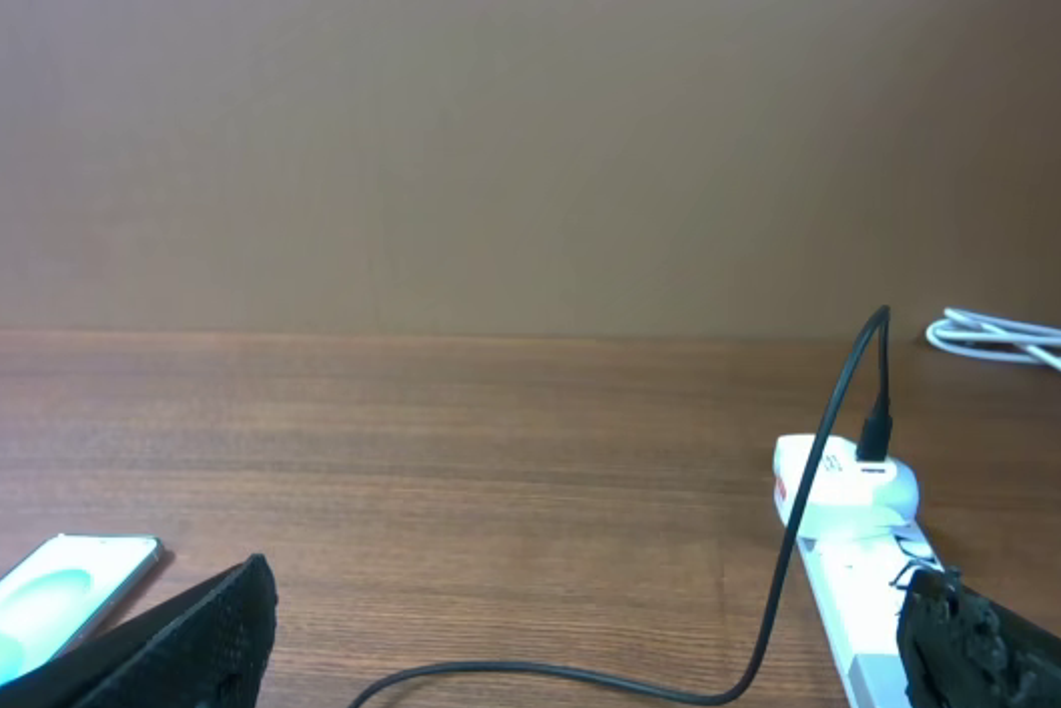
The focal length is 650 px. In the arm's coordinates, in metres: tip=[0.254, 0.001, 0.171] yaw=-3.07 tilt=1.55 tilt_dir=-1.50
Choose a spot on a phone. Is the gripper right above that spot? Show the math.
Phone: at (31, 618)
Where the gripper would land: below the image
Offset right in the image ≈ -0.271 m
Offset up in the image ≈ 0.157 m
Image right, in the arm's axes = (cos(yaw), sin(yaw)) = (cos(-3.07), sin(-3.07)) = (-0.997, -0.072)
Image up, in the arm's axes = (-sin(yaw), cos(yaw)) = (0.072, -0.997)
Move = offset right × image right + offset up × image up = -0.271 × (-0.997, -0.072) + 0.157 × (0.072, -0.997) = (0.281, -0.137) m
Target = tip + move = (0.254, 0.001) + (0.281, -0.137) = (0.535, -0.136) m
Distance to move = √(0.281² + (-0.137)²) = 0.313 m
Lined up (within 0.02 m)? 0.313 ≥ 0.02, so no
